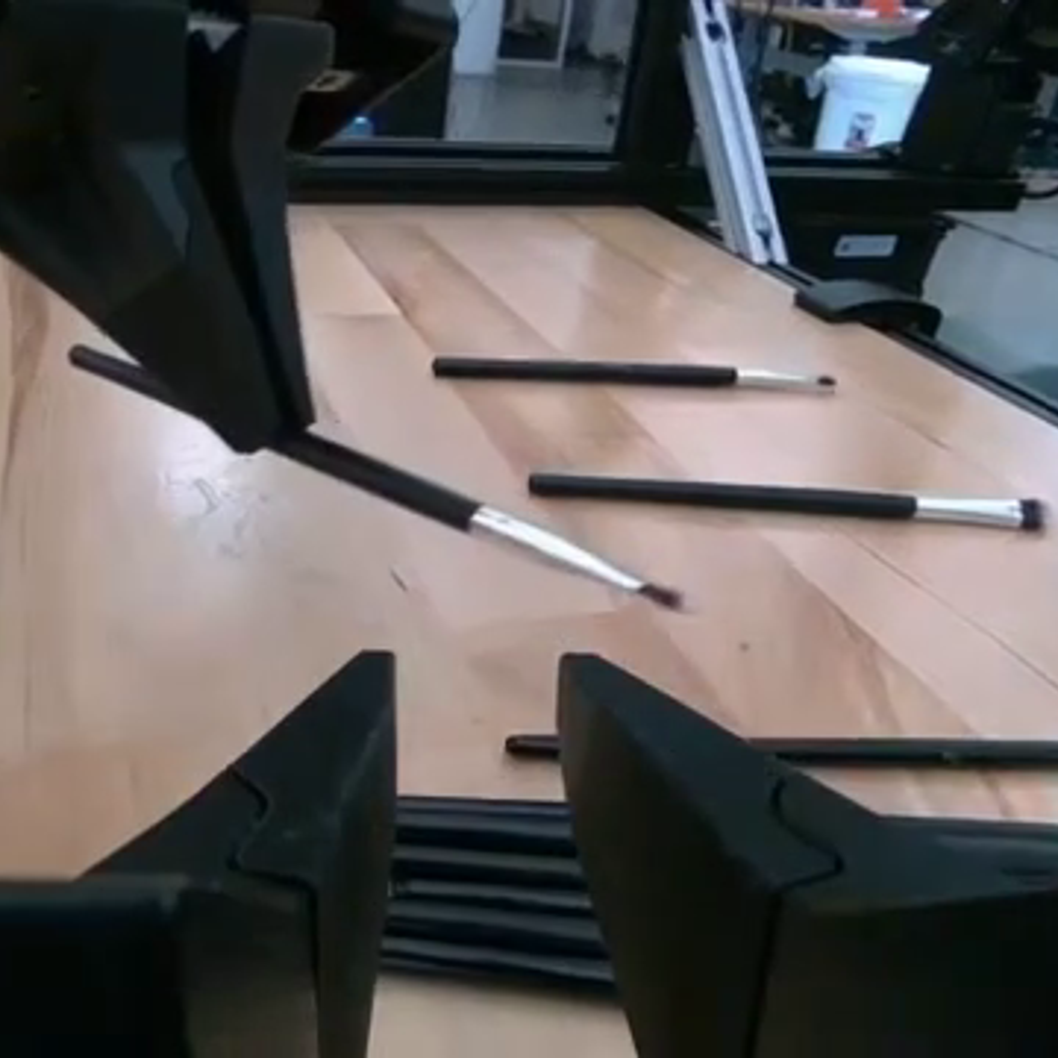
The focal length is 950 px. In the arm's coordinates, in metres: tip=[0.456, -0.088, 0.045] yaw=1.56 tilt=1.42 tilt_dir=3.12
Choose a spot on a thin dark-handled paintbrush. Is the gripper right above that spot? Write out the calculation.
Thin dark-handled paintbrush: pixel (841, 747)
Spot straight below the gripper: (444, 976)
Gap right in the image: about 0.075 m
Gap up in the image: about 0.050 m
Image right, in the arm's axes = (cos(yaw), sin(yaw)) = (cos(1.56), sin(1.56)) = (0.011, 1.000)
Image up, in the arm's axes = (-sin(yaw), cos(yaw)) = (-1.000, 0.011)
Move = gap right * image right + gap up * image up = 0.075 * (0.011, 1.000) + 0.050 * (-1.000, 0.011) = (-0.049, 0.076) m
Goal = tip + move = (0.456, -0.088) + (-0.049, 0.076) = (0.407, -0.012) m
Length of the move = sqrt((-0.049)^2 + 0.076^2) = 0.090 m
Lined up (within 0.02 m)? 0.090 >= 0.02, so no
